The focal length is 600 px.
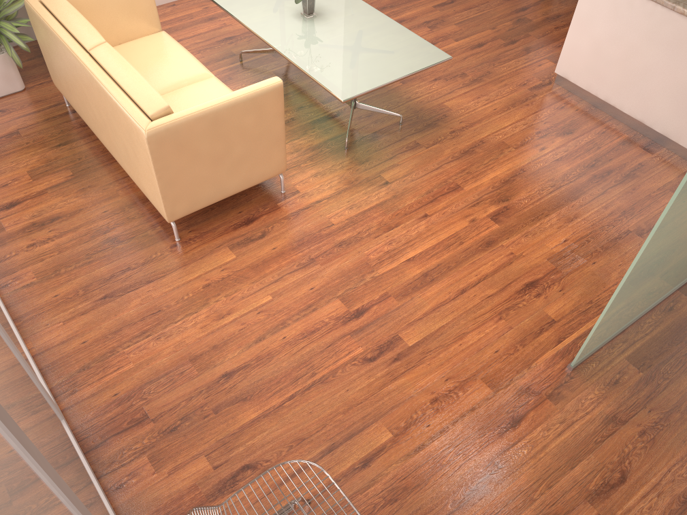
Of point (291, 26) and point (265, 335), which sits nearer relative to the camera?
point (265, 335)

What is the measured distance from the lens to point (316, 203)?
158 inches

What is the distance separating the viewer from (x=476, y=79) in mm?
5128

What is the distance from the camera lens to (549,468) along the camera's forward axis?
2.78 m

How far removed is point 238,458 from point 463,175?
8.26 ft

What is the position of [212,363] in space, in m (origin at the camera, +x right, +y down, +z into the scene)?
(-0.69, 0.56, 3.12)

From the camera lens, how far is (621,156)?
4.49 meters

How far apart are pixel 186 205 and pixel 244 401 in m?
1.28

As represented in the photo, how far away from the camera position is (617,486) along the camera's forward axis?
2.73 m

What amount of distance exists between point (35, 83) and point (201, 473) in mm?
3658

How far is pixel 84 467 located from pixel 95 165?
2.42 m

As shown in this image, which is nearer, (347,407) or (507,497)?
(507,497)

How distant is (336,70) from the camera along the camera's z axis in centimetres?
407

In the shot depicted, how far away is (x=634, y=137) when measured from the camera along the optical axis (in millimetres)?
4655

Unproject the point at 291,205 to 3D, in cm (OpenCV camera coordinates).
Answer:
(-34, -34, 399)

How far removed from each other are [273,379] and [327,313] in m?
0.52

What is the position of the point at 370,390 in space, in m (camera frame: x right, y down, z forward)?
(0.14, 0.69, 3.04)

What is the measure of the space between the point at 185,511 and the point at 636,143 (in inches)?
159

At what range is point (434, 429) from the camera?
290 centimetres

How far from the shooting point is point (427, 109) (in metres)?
4.80

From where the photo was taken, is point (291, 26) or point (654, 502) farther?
point (291, 26)

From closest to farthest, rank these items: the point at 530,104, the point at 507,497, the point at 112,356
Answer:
the point at 507,497
the point at 112,356
the point at 530,104

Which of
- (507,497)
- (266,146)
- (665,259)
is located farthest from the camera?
(266,146)
